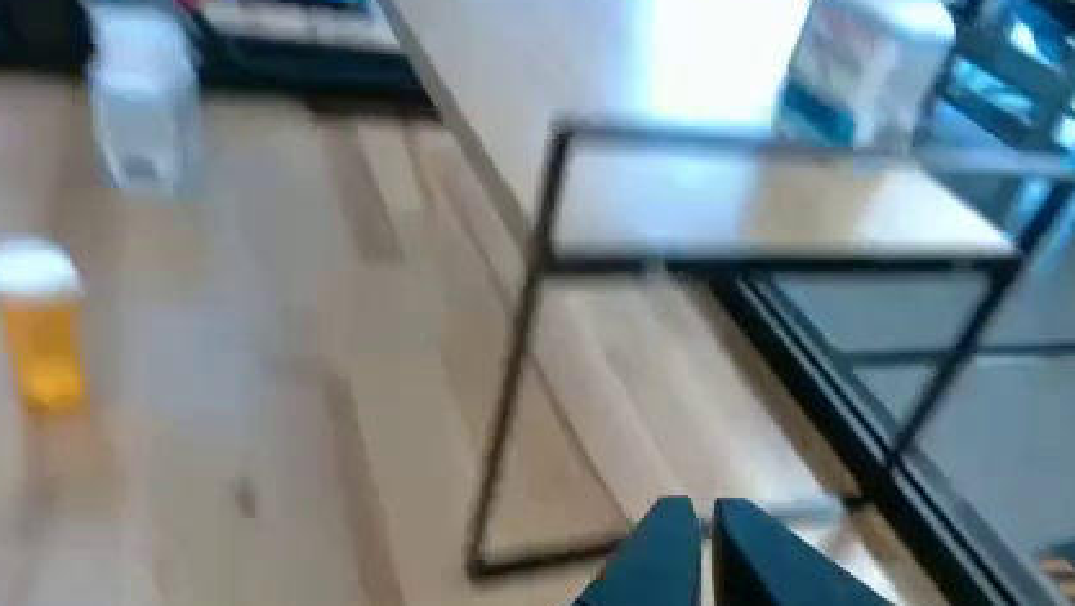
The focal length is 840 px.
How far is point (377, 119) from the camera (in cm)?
59.1
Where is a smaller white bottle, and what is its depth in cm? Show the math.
Position in the image: (140, 70)
Opposite edges: (144, 6), (144, 192)
Size in the image = 192 − 6 = 186 px
Physical size ≈ 9.2 cm
Depth = focal length × physical size ÷ size in the image = 840 × 9.2 ÷ 186 = 41.5 cm
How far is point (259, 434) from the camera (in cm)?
34.3
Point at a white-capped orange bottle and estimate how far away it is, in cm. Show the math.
Position in the image: (24, 264)
Opposite edges: (18, 239), (72, 409)
Size in the image = √((72 − 18)² + (409 − 239)²) = 178 px
Physical size ≈ 6.7 cm
Depth = focal length × physical size ÷ size in the image = 840 × 6.7 ÷ 178 = 31.6 cm
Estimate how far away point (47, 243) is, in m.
0.398
